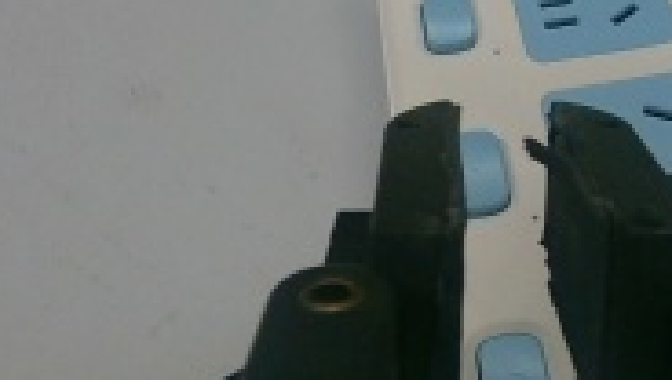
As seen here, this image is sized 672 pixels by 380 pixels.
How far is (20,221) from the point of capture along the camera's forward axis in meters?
0.208

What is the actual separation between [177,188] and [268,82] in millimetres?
38

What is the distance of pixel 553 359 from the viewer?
0.132 meters

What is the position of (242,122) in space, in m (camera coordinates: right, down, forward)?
(-0.024, -0.018, 0.211)

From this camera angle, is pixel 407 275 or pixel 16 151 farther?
pixel 16 151

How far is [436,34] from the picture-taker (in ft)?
0.566

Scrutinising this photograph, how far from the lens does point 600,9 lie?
168 millimetres

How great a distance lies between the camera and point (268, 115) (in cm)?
21.0

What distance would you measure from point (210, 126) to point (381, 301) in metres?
0.148

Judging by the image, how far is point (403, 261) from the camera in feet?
0.250

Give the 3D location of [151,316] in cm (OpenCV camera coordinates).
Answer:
(-4.0, 2.8, 18.6)

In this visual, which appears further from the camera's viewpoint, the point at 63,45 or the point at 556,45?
the point at 63,45

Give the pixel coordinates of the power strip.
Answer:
(619, 93)

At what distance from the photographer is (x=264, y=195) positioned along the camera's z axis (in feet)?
0.648

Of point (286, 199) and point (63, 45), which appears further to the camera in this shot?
point (63, 45)

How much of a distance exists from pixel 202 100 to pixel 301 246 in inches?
2.18

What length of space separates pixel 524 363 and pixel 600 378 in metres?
0.056

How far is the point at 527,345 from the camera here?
13.4cm
